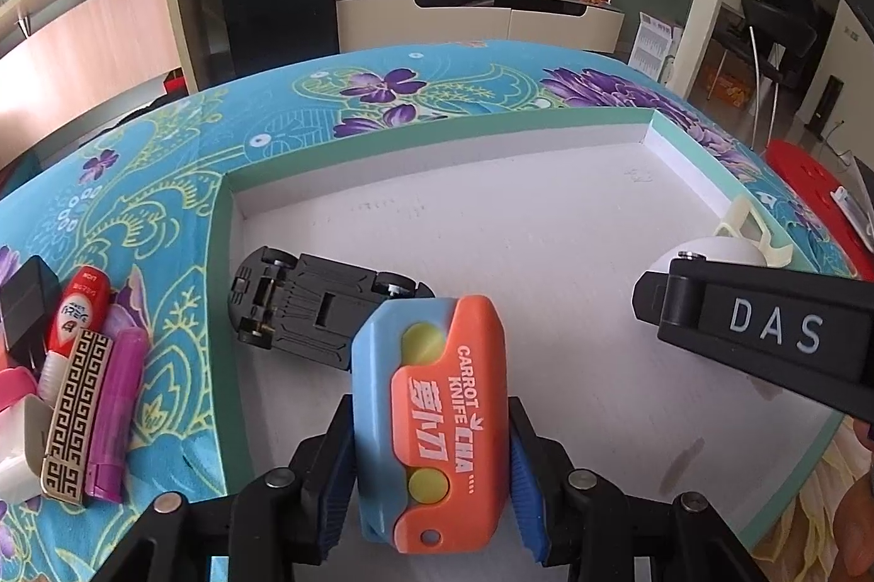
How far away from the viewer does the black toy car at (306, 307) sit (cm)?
12.3 centimetres.
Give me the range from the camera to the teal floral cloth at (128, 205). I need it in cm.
19.2 centimetres.
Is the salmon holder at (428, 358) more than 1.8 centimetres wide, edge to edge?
Yes.
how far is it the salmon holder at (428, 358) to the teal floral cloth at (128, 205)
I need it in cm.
23.1 centimetres.
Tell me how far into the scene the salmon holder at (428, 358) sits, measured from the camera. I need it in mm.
101 millimetres.
